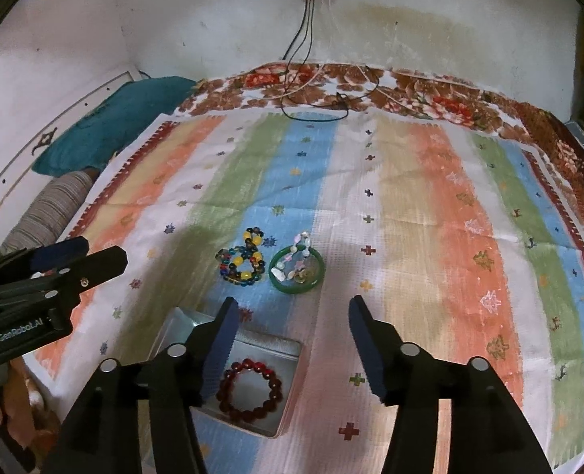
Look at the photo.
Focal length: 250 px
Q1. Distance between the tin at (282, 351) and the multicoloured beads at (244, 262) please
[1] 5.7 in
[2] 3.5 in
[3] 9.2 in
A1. 1

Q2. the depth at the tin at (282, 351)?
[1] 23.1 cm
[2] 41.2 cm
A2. 1

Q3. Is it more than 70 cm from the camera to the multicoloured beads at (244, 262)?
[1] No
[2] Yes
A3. 1

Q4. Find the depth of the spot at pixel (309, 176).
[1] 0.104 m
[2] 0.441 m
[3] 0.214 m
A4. 2

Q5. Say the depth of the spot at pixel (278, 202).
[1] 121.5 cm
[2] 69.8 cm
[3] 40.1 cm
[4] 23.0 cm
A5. 3

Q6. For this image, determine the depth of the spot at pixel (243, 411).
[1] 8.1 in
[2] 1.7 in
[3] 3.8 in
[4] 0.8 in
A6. 1

